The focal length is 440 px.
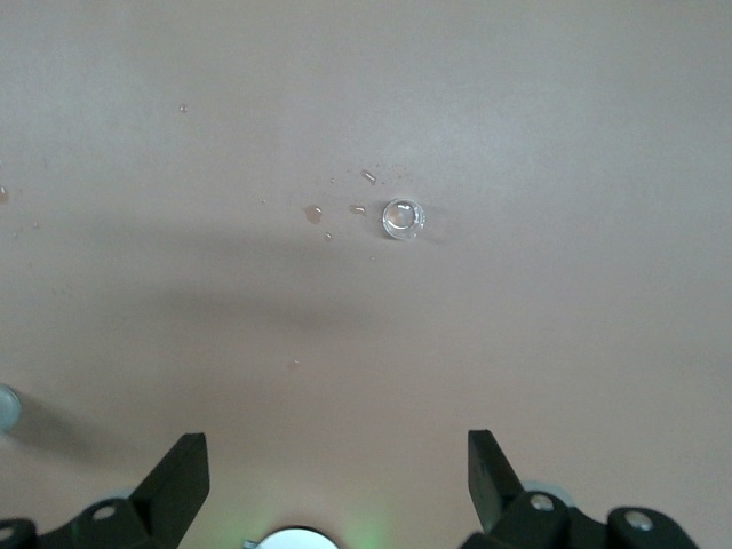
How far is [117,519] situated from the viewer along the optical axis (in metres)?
0.100

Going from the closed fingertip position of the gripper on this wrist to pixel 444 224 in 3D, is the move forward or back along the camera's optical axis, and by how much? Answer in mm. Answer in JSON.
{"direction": "forward", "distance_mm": 440}

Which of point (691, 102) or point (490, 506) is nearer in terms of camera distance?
point (490, 506)

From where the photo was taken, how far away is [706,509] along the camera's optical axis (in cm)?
69.3

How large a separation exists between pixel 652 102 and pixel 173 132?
62.8cm

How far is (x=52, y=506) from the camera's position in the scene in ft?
2.298

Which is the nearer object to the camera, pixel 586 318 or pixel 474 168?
pixel 474 168

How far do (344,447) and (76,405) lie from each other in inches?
16.23

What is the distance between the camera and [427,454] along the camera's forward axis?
0.677m

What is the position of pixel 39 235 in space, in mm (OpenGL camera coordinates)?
(-458, 58, -611)

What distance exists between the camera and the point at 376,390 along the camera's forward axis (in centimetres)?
65.5

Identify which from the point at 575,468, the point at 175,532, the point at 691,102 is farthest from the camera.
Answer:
the point at 575,468

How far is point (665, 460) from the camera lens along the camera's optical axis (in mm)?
676

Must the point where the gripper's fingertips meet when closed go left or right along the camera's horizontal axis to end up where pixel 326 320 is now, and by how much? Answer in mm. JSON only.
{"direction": "left", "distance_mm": 49}

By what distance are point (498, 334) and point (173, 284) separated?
0.468 m

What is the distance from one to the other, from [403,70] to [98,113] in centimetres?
40.2

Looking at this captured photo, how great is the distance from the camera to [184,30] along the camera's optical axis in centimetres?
55.3

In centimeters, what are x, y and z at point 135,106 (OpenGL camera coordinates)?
(-30.4, 22.2, -57.4)

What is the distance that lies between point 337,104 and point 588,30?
0.330 meters

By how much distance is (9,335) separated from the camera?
0.642 meters

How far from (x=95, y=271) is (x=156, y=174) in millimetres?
167

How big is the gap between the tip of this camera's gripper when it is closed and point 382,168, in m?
0.471

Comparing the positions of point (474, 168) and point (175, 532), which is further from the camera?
point (474, 168)

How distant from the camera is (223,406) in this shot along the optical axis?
2.172ft

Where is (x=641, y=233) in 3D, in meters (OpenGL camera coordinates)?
(0.376, 0.059, -0.606)

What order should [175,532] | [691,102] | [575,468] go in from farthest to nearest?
[575,468], [691,102], [175,532]

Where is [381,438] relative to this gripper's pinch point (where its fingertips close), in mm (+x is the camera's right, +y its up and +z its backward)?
(30, -187, -508)
